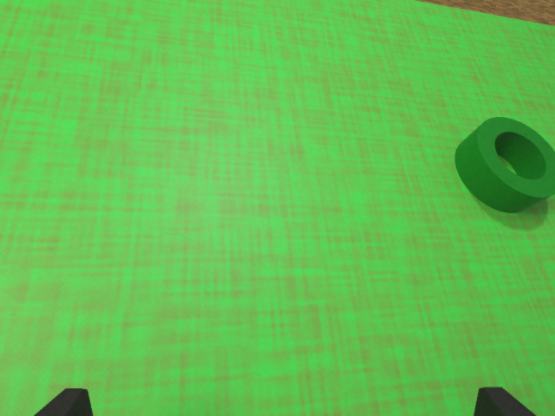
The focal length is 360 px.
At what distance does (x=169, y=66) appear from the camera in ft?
0.646

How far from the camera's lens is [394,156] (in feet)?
0.671

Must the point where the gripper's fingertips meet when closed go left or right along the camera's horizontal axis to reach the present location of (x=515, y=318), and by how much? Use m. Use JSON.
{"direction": "right", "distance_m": 0.113}

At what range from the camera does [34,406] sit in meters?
0.118

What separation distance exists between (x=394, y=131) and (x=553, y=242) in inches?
4.24

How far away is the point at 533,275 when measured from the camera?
0.189 meters

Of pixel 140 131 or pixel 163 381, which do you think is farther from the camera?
pixel 140 131

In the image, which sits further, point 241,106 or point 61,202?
point 241,106

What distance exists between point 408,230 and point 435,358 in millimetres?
60

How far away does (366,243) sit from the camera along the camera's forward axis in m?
0.175

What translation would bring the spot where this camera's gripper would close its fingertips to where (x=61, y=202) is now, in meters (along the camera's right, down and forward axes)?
(-0.091, -0.054, 0.057)

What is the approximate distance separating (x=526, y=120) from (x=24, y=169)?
296mm

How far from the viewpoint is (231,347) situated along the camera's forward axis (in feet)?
0.459

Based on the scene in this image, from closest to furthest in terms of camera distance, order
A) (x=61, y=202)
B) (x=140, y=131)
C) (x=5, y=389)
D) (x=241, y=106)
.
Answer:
(x=5, y=389) < (x=61, y=202) < (x=140, y=131) < (x=241, y=106)

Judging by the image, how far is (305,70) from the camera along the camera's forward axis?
0.722 ft

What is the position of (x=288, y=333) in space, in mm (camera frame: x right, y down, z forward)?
(4, 51, 147)

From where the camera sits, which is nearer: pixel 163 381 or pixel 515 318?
pixel 163 381

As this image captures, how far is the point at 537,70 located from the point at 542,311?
19.8 cm

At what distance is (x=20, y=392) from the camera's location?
0.119 metres

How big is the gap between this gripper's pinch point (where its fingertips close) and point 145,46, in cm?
19.1

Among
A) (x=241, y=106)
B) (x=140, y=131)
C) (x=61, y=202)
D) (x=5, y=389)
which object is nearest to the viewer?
(x=5, y=389)

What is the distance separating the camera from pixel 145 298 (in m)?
0.141

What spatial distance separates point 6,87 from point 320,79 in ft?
0.530

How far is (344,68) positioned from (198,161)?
4.65 inches

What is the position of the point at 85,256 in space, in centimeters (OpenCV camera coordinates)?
(-7.6, 1.9, 14.3)

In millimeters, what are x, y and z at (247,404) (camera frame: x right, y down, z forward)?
(-11, 72, 132)
